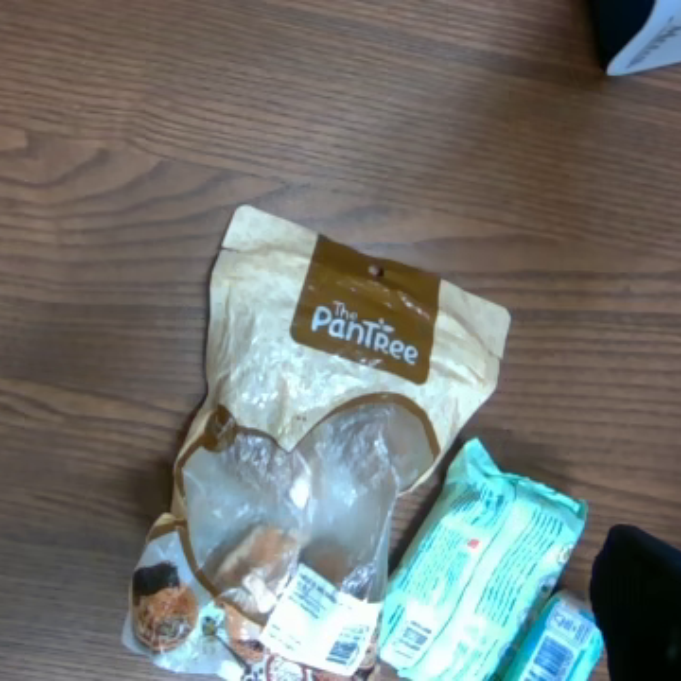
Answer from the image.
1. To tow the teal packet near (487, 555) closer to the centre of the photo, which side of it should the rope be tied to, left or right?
Left
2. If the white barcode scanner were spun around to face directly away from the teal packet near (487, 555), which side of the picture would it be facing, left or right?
Right
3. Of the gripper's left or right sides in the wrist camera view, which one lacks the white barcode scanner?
Left
